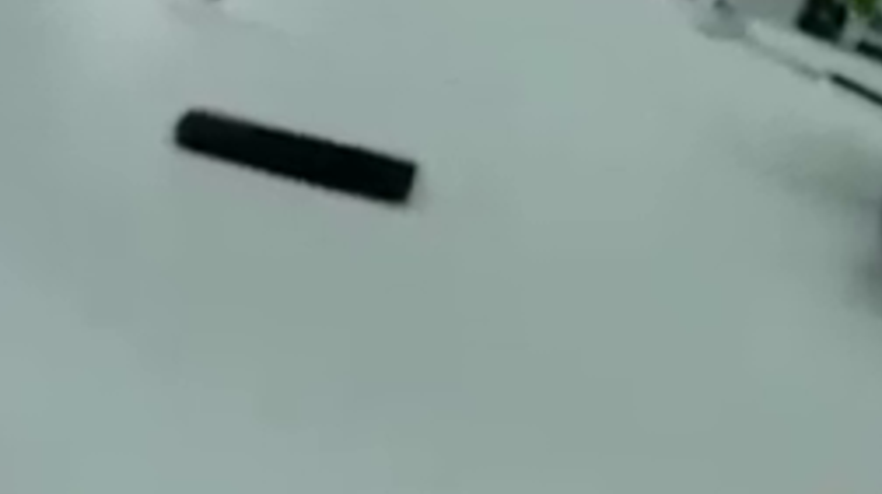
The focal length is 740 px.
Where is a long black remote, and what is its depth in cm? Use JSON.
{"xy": [299, 159], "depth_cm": 43.1}
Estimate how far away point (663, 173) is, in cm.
51.6
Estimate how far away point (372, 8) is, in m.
0.719
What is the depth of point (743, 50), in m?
0.841
